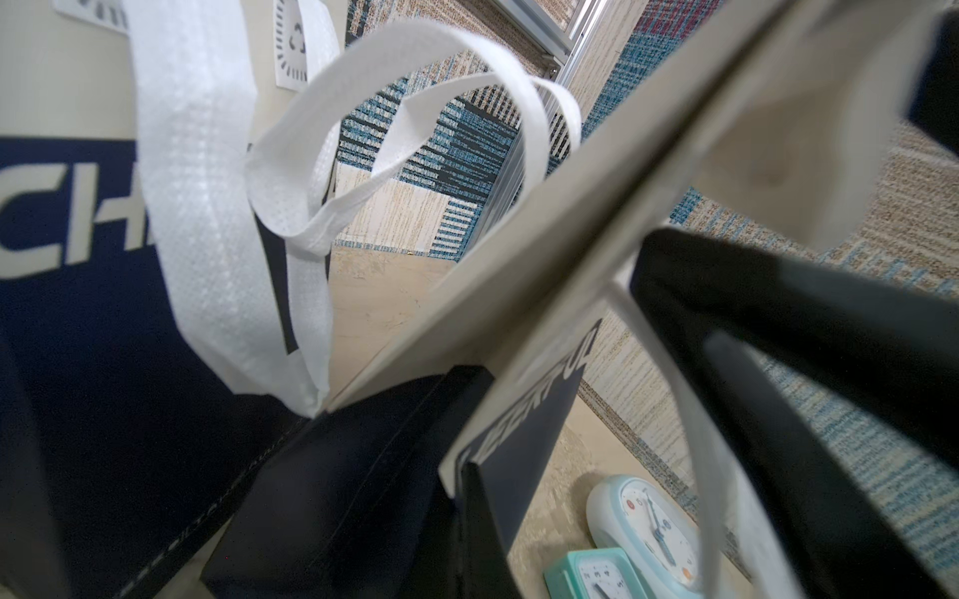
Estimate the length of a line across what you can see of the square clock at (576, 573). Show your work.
True size ≈ 6.9 cm
Edge pixels: (544, 573), (637, 573)
Apparent size = 637 - 544 = 93 px
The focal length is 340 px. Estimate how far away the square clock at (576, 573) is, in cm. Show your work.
Distance = focal length · true size / apparent size = 340 · 6.9 / 93 = 25.2 cm
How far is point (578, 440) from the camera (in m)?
0.402
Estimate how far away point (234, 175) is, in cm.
8.5
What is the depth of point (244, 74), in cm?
7.9
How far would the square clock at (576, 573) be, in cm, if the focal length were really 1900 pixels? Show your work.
Distance = focal length · true size / apparent size = 1900 · 6.9 / 93 = 141.0 cm
